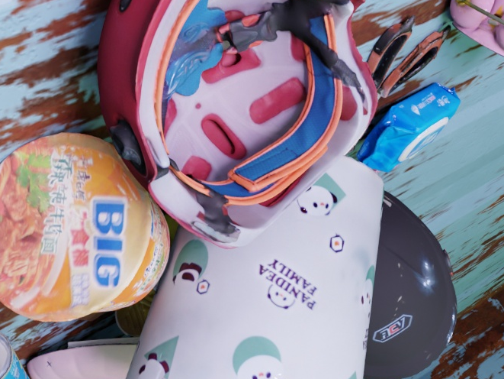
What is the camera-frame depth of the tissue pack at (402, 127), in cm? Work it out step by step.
Edges: (371, 168), (451, 88)
Real span parallel to the image plane ~ 15.0 cm
Span in the image = sqrt((451 - 371)**2 + (168 - 88)**2) = 113 px
Focal length ~ 700 px
Depth = focal length * real span / span in the image = 700 * 15.0 / 113 = 92.9 cm
